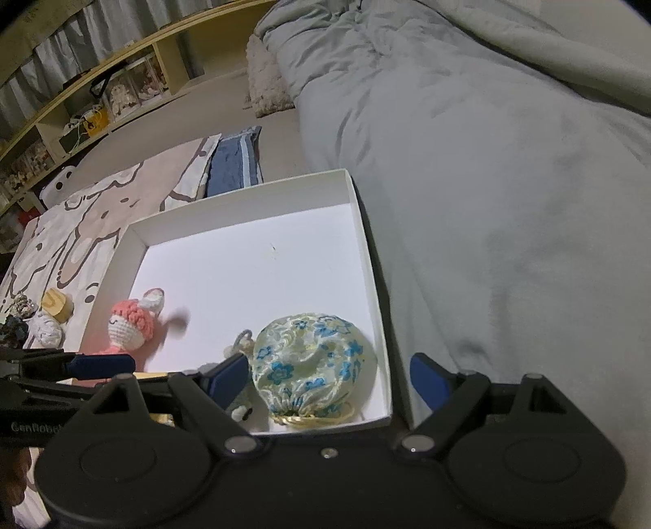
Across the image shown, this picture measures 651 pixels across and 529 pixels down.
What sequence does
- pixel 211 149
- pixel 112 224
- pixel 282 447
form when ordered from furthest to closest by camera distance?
pixel 211 149
pixel 112 224
pixel 282 447

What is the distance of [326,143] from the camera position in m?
0.38

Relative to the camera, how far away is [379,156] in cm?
28.5

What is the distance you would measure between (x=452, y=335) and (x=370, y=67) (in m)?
0.47

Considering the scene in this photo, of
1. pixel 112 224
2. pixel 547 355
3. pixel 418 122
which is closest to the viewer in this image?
pixel 547 355

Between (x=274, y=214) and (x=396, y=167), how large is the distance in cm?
17.5

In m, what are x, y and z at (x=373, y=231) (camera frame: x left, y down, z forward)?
(-0.038, -0.049, 0.282)

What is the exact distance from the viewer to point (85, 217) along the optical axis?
19.73 inches

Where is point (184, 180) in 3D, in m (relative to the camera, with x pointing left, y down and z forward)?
(0.260, -0.179, 0.465)

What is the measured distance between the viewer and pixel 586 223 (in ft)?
0.43

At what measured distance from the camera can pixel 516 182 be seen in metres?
0.16

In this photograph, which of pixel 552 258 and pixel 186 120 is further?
pixel 186 120

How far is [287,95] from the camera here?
633 millimetres

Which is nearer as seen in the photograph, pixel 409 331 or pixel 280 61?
pixel 409 331

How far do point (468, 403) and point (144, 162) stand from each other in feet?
2.47

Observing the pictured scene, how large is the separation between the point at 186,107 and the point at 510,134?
3.240ft

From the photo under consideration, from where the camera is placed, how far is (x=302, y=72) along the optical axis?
0.49 meters

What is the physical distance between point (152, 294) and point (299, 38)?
24.09 inches

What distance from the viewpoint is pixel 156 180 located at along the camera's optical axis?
505mm

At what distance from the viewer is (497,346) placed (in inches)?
5.06

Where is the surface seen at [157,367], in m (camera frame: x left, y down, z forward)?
(0.182, 0.087, 0.267)

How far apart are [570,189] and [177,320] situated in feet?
1.22

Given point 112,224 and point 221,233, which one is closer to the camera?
point 221,233
